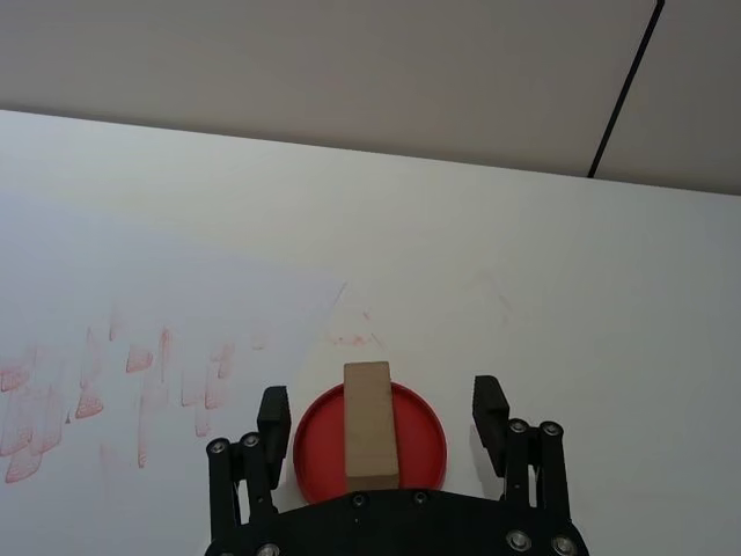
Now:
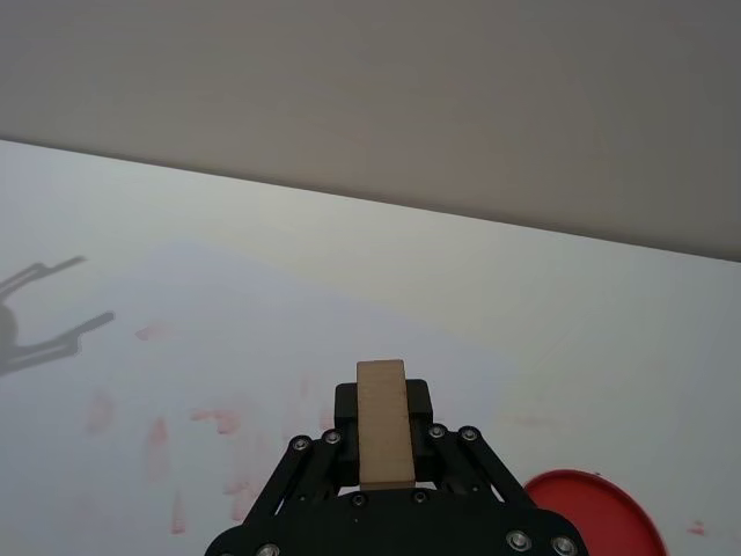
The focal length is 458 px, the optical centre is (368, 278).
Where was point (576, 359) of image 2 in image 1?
[414, 276]
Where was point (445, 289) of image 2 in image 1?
[288, 218]
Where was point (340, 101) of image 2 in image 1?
[161, 16]
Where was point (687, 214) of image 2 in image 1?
[524, 130]
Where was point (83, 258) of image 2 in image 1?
out of view
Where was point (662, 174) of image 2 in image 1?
[497, 88]
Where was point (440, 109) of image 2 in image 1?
[270, 23]
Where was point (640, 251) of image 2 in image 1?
[485, 170]
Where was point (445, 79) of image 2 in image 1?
out of view
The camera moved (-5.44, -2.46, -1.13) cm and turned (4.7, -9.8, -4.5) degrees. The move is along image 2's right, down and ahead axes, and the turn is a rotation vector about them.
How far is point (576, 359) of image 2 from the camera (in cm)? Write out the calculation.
In image 1: (414, 276)
Lens distortion: small
Without the rotation = (414, 276) rotated by (-4.7, 9.8, 4.5) degrees = (494, 321)
Parallax in x = 494 - 576 = -82 px
Pixels from centre = 494 - 368 = 126 px
Depth = (focal length · move right - pixels from centre · move ahead) / parallax = (458 · (-5.44) - 126 · (-1.13)) / (-82) = (-2491.52 - (-142.38)) / (-82) = -2349.14 / (-82) = 28.6 cm
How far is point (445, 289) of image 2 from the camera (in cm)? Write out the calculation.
In image 1: (288, 218)
Lens distortion: small
Without the rotation = (288, 218) rotated by (-4.7, 9.8, 4.5) degrees = (371, 254)
Parallax in x = 371 - 445 = -74 px
Pixels from centre = 371 - 368 = 3 px
Depth = (focal length · move right - pixels from centre · move ahead) / parallax = (458 · (-5.44) - 3 · (-1.13)) / (-74) = (-2491.52 - (-3.39)) / (-74) = -2488.13 / (-74) = 33.6 cm
